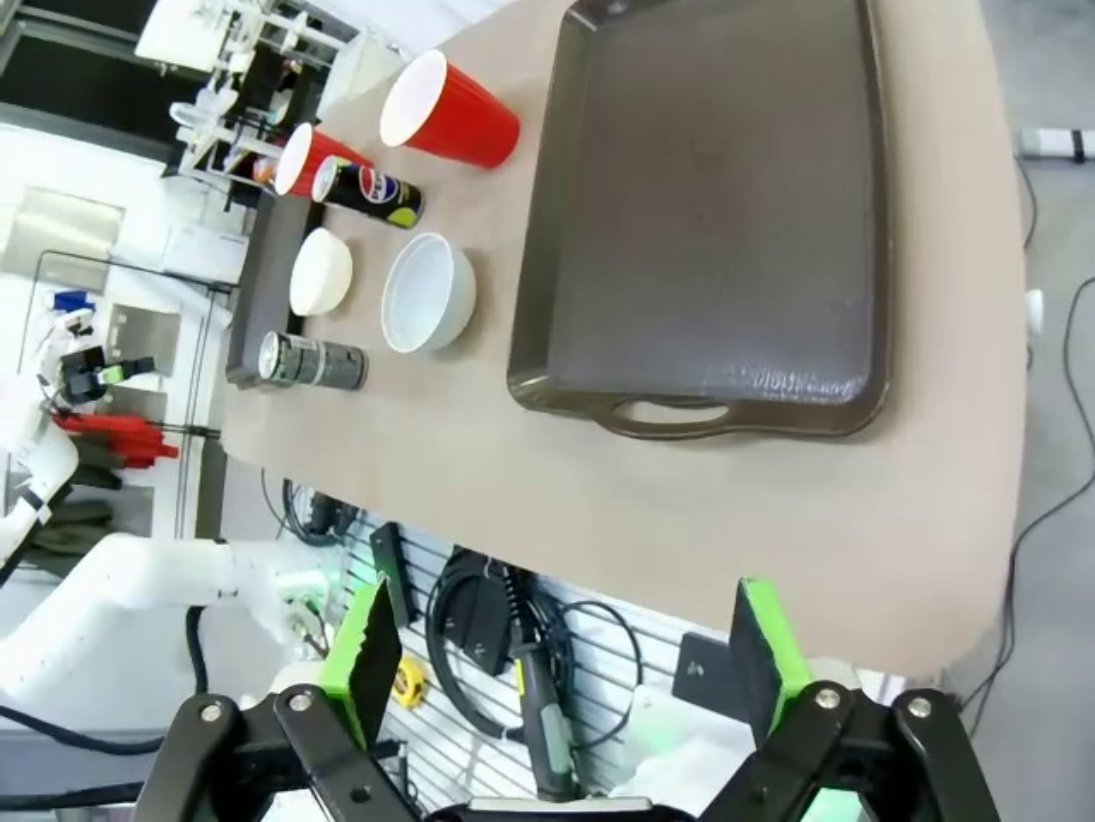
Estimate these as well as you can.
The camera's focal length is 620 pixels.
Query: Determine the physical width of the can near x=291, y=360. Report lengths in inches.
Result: around 2 in
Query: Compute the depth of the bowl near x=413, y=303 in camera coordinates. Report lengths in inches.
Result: around 24 in
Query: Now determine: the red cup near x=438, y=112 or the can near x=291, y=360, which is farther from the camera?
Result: the can
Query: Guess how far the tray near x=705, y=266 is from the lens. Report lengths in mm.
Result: around 396 mm
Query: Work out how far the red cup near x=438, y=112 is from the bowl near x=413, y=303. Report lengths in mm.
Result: around 201 mm
